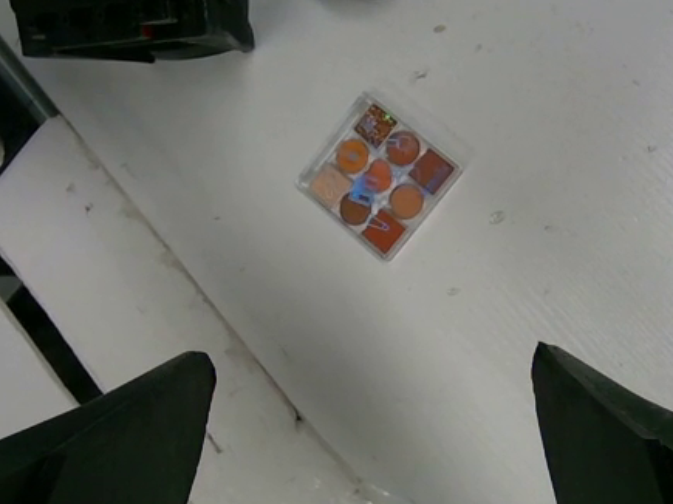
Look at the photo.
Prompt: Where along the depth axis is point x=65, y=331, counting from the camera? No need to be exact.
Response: 16 inches.

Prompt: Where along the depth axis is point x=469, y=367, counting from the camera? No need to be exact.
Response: 13 inches.

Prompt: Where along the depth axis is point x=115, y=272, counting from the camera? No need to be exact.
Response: 16 inches.

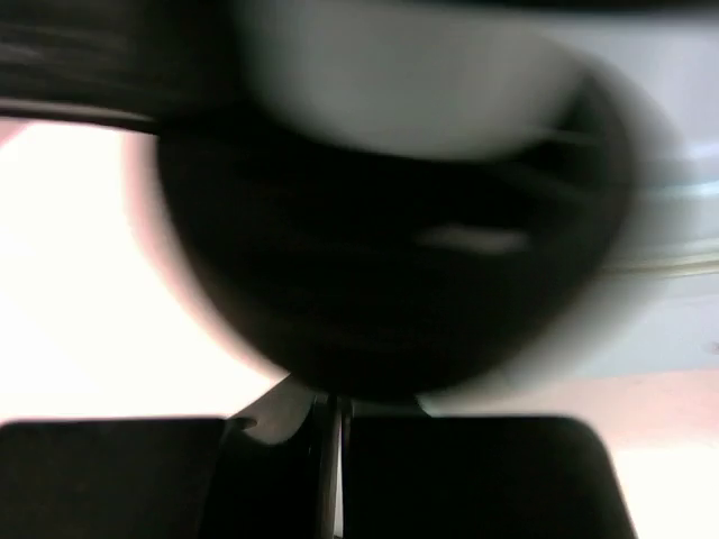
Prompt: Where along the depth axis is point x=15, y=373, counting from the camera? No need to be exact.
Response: 12 inches.

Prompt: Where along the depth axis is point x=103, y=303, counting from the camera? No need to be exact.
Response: 13 inches.

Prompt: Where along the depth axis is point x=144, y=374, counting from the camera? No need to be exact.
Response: 11 inches.

